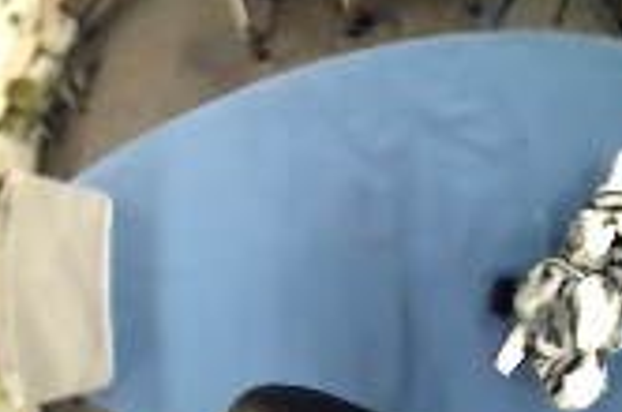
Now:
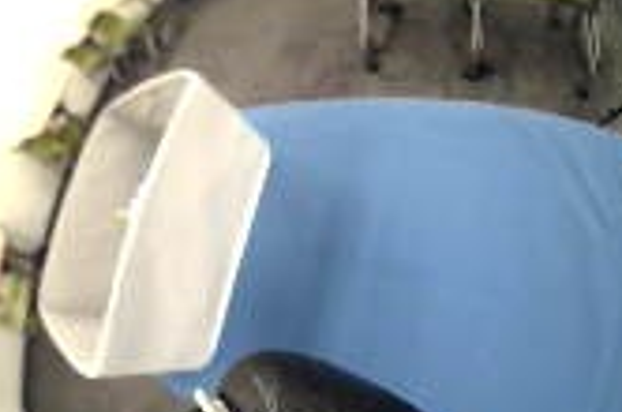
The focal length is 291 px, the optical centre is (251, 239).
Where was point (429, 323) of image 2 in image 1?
[231, 313]
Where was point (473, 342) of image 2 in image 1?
[269, 323]
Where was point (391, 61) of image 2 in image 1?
[281, 42]
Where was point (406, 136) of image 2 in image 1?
[194, 149]
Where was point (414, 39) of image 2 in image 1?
[298, 13]
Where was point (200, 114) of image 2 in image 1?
[29, 197]
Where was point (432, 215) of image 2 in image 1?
[217, 216]
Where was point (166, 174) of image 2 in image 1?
[19, 252]
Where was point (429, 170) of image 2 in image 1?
[211, 175]
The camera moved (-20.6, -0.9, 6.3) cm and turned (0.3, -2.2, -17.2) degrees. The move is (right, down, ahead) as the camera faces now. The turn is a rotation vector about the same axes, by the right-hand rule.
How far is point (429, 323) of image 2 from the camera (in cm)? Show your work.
Same point in image 1: (231, 313)
Lens distortion: too large to triangulate
Depth: about 25.0 cm
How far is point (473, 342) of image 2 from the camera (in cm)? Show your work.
Same point in image 1: (269, 323)
Lens distortion: too large to triangulate
Depth: about 22.2 cm
